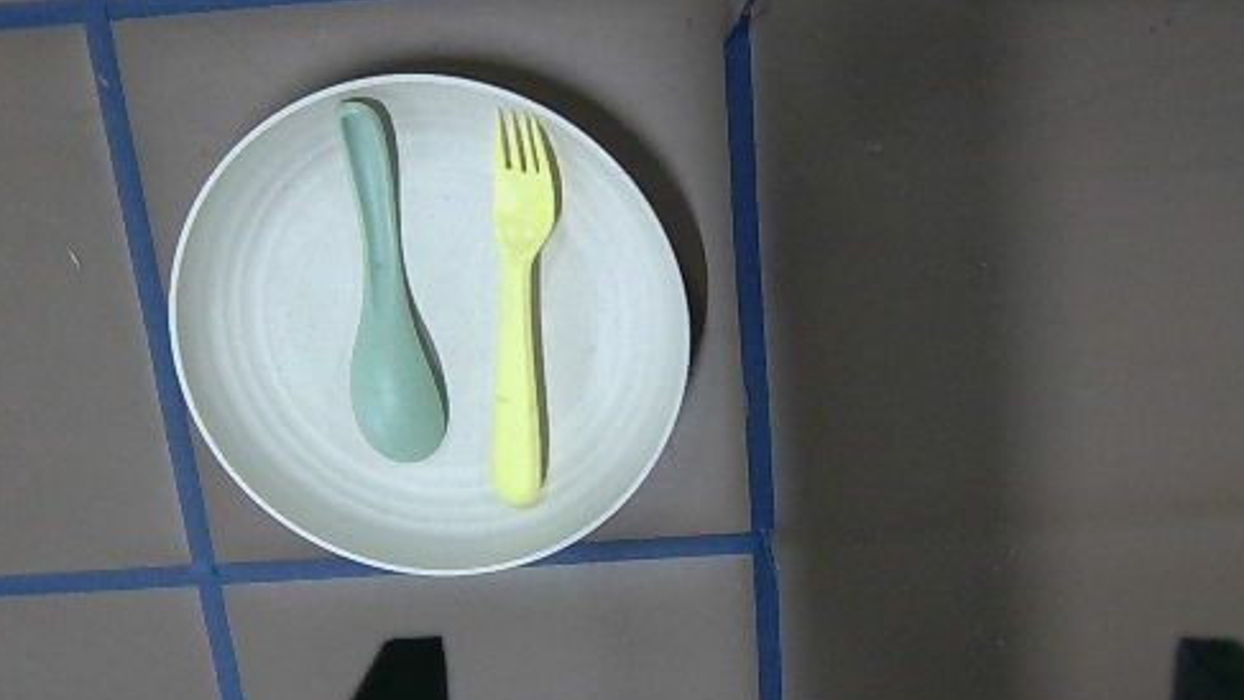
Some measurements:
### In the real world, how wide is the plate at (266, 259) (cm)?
20.3

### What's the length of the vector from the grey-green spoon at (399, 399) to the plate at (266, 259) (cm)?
7.7

